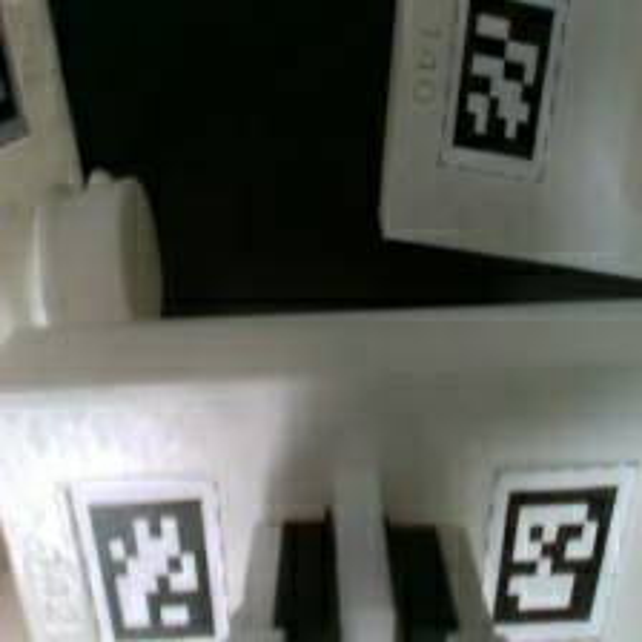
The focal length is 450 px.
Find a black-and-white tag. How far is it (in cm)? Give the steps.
Location: (505, 55)
Edge pixels: (451, 76), (553, 91)
Size in the image = √((553 − 451)² + (91 − 76)²) = 103 px
Physical size ≈ 2.4 cm
Distance from the camera = focal length × physical size / size in the image = 450 × 2.4 / 103 = 10.5 cm
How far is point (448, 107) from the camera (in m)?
0.108
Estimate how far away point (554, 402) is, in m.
0.072
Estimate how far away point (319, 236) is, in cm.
12.7
